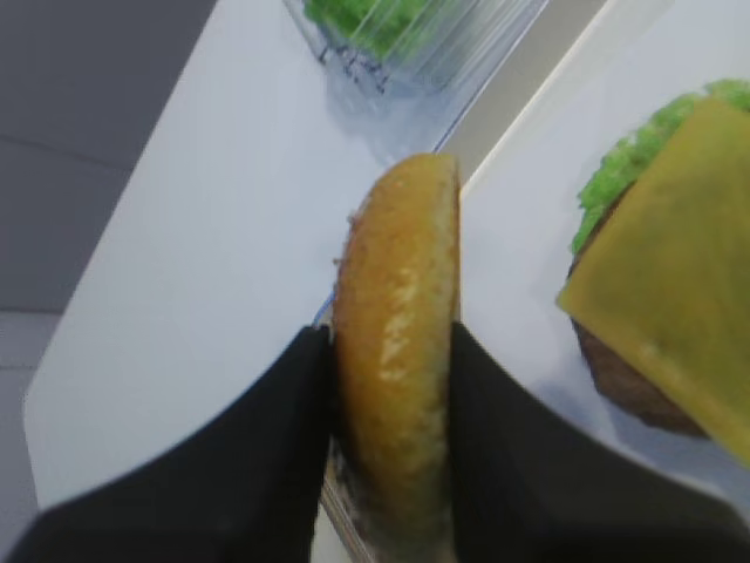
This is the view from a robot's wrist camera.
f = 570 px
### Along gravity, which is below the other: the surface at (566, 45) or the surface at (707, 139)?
the surface at (566, 45)

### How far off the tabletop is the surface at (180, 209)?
0 millimetres

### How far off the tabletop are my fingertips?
150 millimetres

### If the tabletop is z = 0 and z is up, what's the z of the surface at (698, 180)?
47 millimetres

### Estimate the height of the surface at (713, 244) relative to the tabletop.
48 millimetres

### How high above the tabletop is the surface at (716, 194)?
48 millimetres

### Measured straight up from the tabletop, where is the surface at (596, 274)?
54 millimetres

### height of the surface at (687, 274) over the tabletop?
50 millimetres

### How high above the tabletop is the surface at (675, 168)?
47 millimetres

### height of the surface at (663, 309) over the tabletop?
53 millimetres

